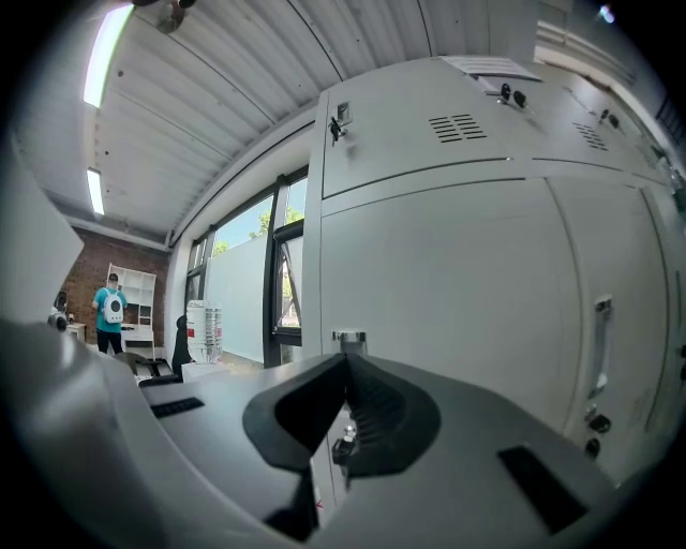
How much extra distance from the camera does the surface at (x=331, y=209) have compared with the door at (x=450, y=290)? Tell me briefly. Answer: By about 3.0 inches.
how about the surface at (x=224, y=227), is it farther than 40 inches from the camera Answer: yes
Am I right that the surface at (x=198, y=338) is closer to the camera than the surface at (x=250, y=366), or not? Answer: yes
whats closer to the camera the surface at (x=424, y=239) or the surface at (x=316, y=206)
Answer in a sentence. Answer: It's the surface at (x=424, y=239).
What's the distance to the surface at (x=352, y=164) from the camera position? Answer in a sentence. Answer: Its depth is about 8.2 inches.
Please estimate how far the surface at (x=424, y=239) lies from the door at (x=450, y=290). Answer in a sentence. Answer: That's roughly 2.1 inches.
